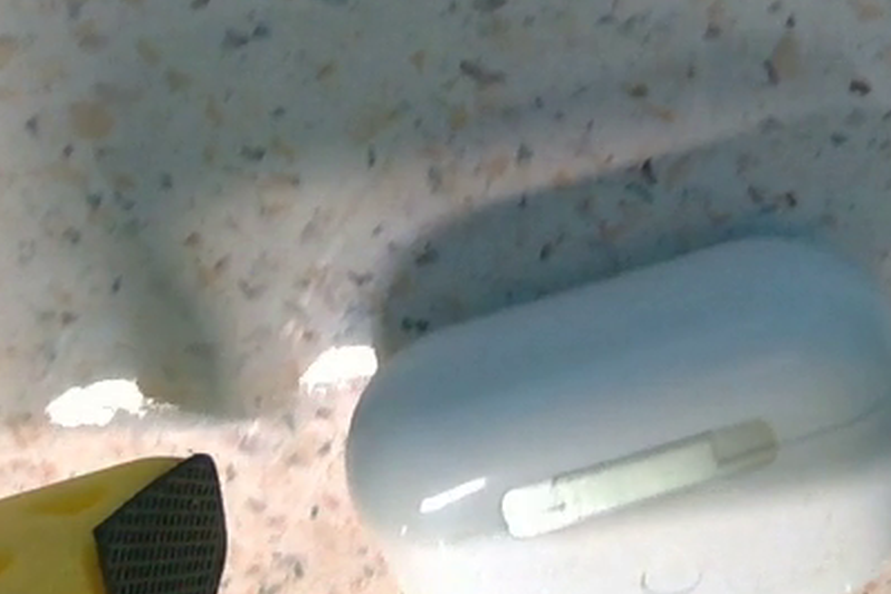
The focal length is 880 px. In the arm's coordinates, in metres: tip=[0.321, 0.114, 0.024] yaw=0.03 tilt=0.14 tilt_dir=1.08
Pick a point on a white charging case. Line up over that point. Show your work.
White charging case: pixel (637, 481)
Spot straight below the gripper: (574, 501)
Error right in the picture: about 0.006 m
Error up in the picture: about 0.006 m
Picture right, in the arm's axes = (cos(yaw), sin(yaw)) = (cos(0.03), sin(0.03)) = (1.000, 0.030)
Picture up, in the arm's axes = (-sin(yaw), cos(yaw)) = (-0.030, 1.000)
Move = error right * picture right + error up * picture up = 0.006 * (1.000, 0.030) + 0.006 * (-0.030, 1.000) = (0.006, 0.006) m
Goal = tip + move = (0.321, 0.114) + (0.006, 0.006) = (0.327, 0.120) m
Length of the move = sqrt(0.006^2 + 0.006^2) = 0.008 m
Lined up to begin with (within 0.02 m)? 0.008 < 0.02, so yes
